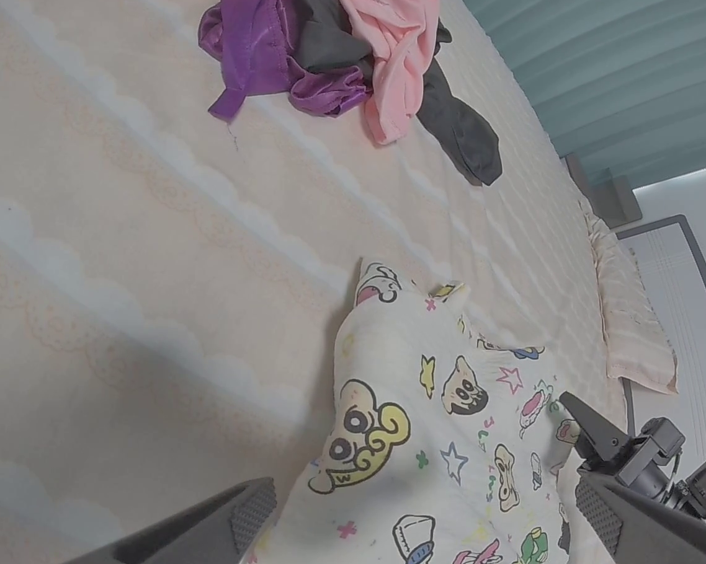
Find the depth of the spot at pixel (250,253). [cm] Leave out the unit.
16.5
How far away does the spot at pixel (679,380) sit from the point where this was shot in cm? Leave out the unit.
72.0
Distance of the spot at pixel (600,167) from the lens in cm? Leave out the unit.
137.9
